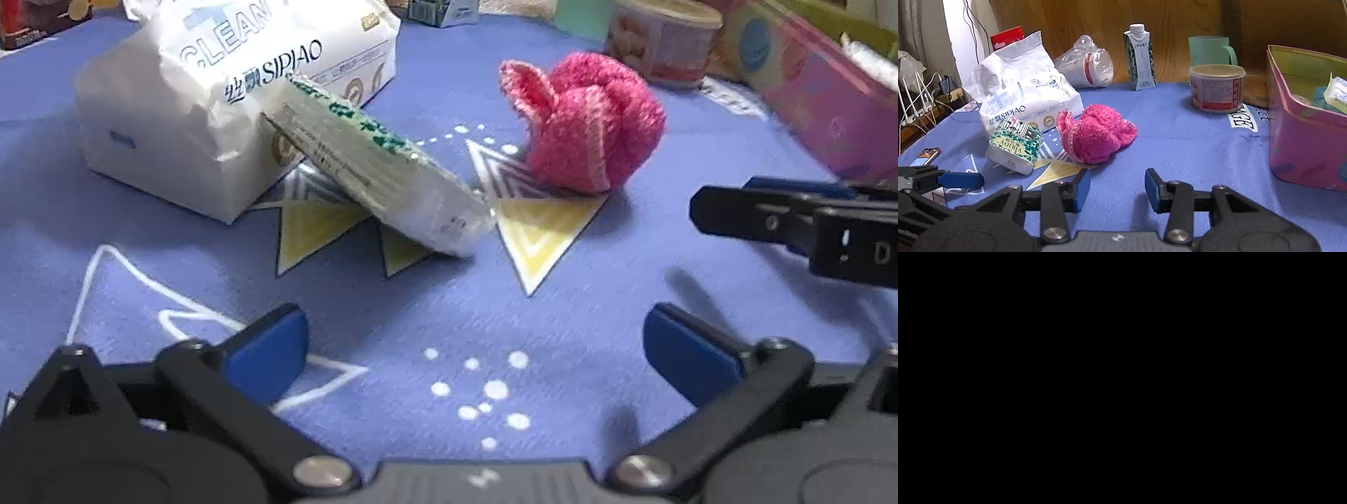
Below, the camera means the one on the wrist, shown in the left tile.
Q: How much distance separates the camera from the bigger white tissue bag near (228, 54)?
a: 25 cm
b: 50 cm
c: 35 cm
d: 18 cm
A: d
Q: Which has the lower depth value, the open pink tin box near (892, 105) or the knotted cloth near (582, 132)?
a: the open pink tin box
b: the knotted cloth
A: b
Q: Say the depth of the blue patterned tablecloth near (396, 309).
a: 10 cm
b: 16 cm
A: b
